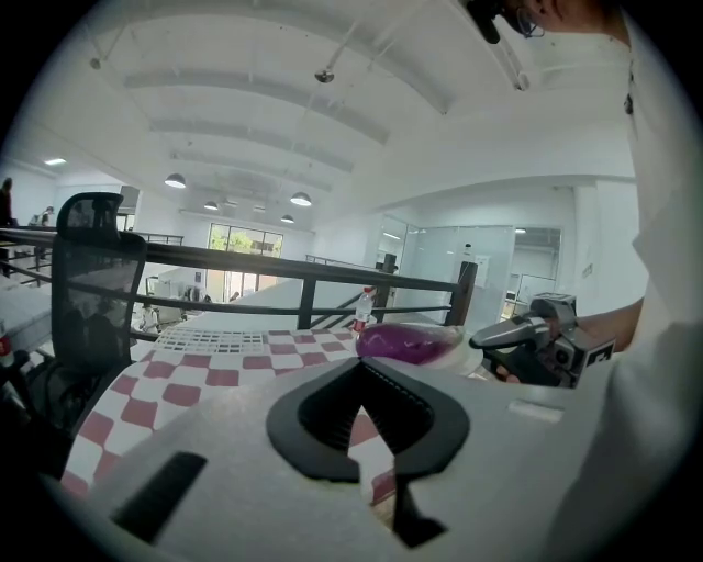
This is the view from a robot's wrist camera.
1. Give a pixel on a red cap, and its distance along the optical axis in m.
(366, 290), 0.72 meters
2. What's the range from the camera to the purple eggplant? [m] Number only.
0.14
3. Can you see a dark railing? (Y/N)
Y.
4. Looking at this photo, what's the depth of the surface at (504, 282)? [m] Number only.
2.74
